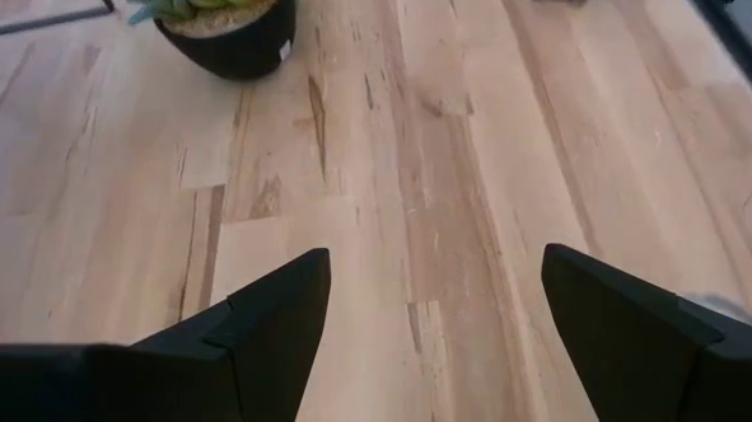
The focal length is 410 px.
Input: Is the potted plant right of the gripper or left of it?
Output: left
Input: If the end effector travels 490mm straight along where it's pointed, does it stop short of the potted plant?
Output: no
